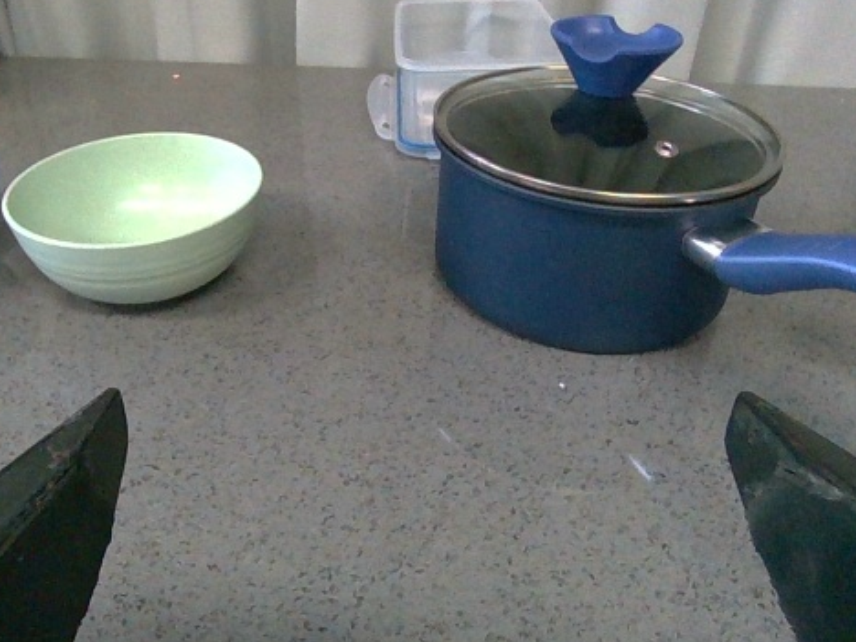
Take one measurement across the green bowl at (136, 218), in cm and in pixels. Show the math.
Real span ≈ 12.3 cm
Opposite edges: (6, 218), (253, 218)
Span in the image = 253 - 6 = 247 px
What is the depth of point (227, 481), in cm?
28.6
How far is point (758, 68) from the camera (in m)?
0.71
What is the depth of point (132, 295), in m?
0.36
